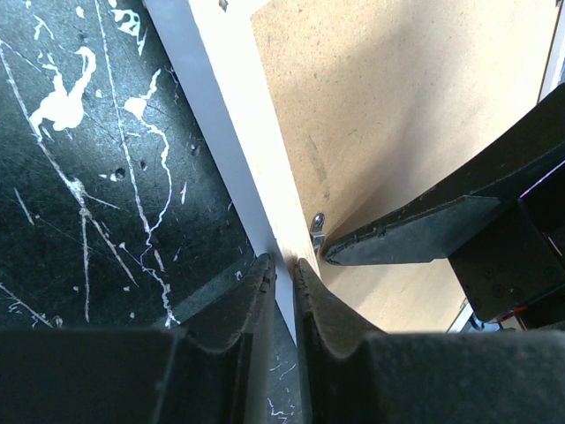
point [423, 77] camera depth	17.9 cm
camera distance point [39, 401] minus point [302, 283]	-8.1 cm
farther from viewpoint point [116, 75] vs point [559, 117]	point [559, 117]
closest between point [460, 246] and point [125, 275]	point [125, 275]
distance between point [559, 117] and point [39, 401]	17.8 cm
